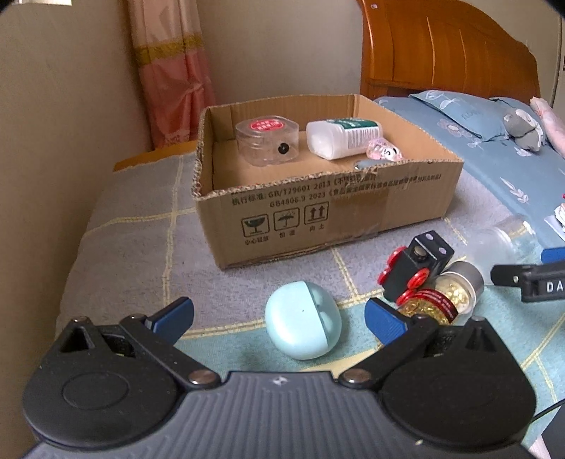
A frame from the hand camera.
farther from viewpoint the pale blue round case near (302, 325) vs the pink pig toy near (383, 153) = the pink pig toy
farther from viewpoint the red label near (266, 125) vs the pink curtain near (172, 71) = the pink curtain
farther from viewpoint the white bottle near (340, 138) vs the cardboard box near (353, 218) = the white bottle
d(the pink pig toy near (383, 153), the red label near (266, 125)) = 149 mm
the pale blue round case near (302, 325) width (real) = 52 mm
